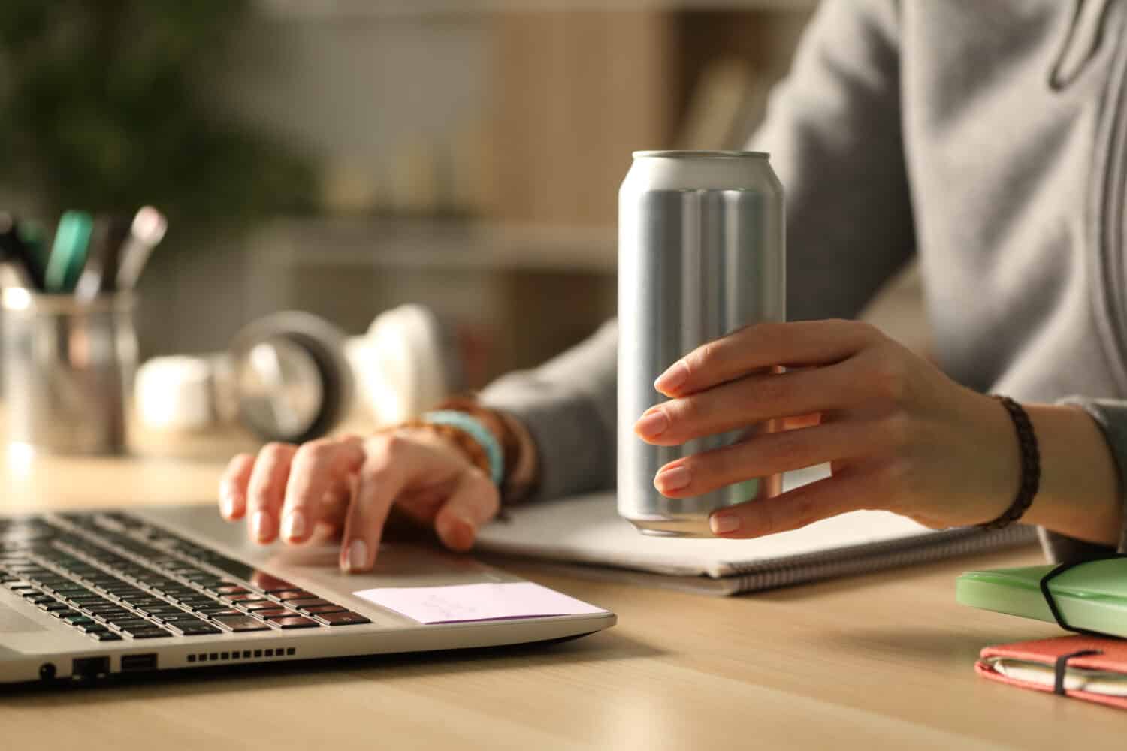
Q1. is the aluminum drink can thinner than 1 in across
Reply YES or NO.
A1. NO.

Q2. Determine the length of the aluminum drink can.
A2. 5.6 in.

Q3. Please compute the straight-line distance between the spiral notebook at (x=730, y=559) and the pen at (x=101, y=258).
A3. 23.2 in.

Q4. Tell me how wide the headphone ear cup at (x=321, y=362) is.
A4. 2.8 in.

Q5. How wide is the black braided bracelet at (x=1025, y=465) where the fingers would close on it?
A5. 0.3 in.

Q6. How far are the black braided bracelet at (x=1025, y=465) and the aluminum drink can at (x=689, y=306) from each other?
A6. 7.2 in.

